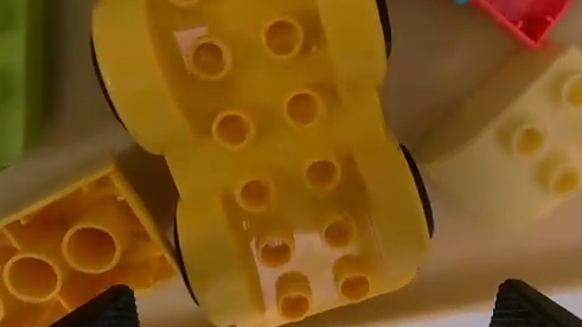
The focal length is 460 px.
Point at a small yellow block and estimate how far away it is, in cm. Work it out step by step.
Pixel: (522, 146)
Opposite edges: (481, 87), (575, 191)
Apparent size = sqrt((575 - 481)**2 + (191 - 87)**2) = 140 px
Actual size ~ 3.6 cm
Depth = focal length * actual size / apparent size = 460 * 3.6 / 140 = 11.8 cm
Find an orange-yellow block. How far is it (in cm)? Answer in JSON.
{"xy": [240, 45], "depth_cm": 9.6}
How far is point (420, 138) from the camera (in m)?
0.133
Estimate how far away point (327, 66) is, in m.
0.098
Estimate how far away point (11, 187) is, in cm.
12.5
